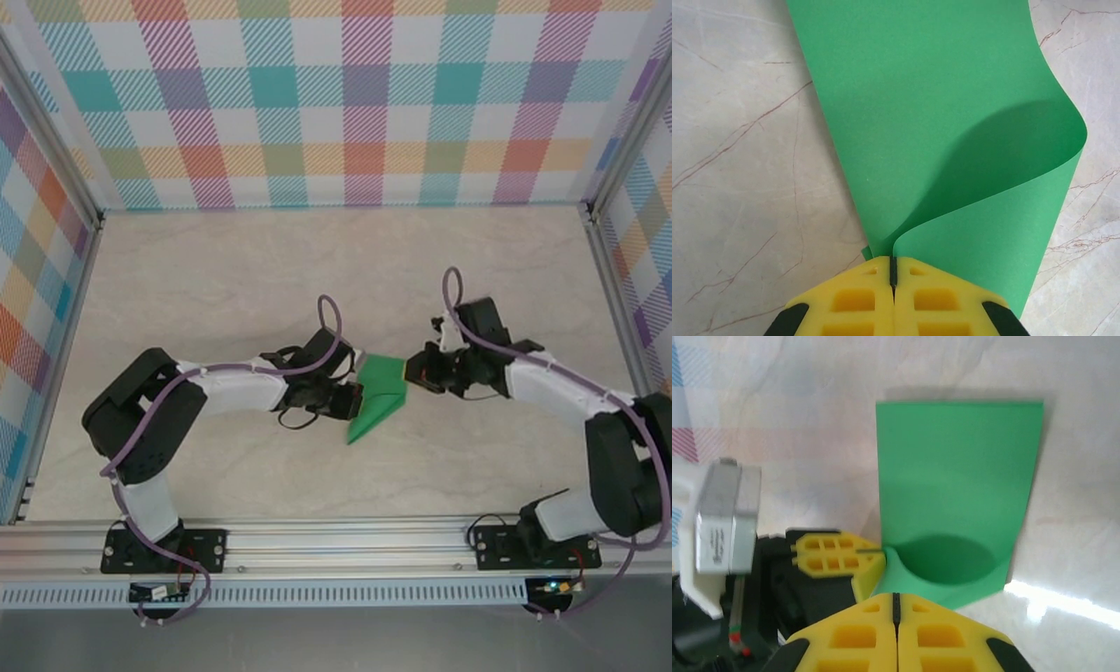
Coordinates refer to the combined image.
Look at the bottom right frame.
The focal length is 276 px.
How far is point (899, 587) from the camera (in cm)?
19.0
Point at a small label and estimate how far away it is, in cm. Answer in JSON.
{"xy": [715, 536], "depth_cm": 12.1}
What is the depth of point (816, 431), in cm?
24.6
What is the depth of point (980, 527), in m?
0.15
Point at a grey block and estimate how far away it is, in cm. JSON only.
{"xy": [722, 519], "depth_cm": 11.8}
